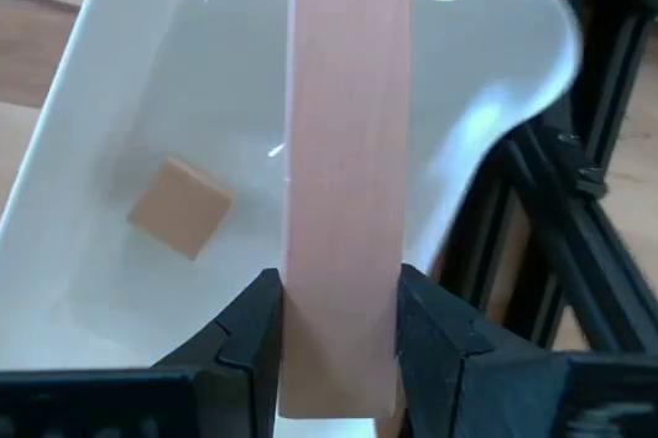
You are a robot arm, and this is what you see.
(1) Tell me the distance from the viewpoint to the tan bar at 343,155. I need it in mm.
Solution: 99 millimeters.
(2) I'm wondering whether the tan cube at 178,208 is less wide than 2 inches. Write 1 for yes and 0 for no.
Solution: 1
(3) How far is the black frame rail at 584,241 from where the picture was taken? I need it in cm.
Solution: 15.8 centimeters.
